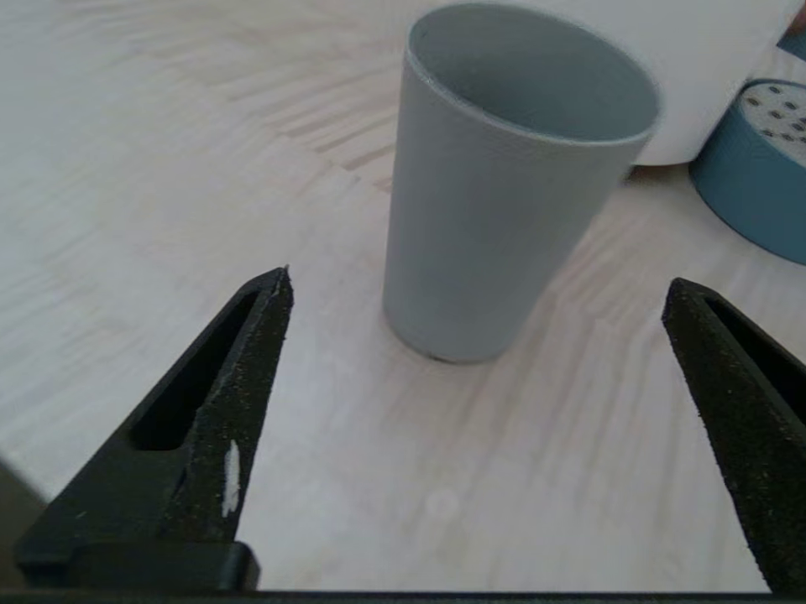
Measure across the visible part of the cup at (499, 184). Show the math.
Real size ≈ 7.1 cm
Endpoints: (393, 175), (608, 195)
Size in the image = √((608 − 393)² + (195 − 175)²) = 216 px
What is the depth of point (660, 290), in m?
0.29
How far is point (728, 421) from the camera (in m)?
0.11
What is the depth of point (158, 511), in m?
0.07
